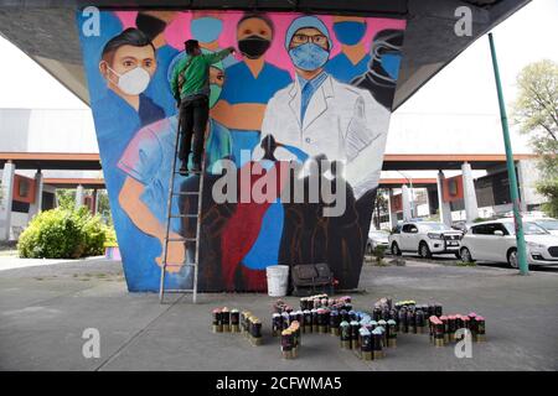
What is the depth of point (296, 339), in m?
3.284
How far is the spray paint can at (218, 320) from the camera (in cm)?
403.9
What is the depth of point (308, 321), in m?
4.066
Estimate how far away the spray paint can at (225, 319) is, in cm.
405.9
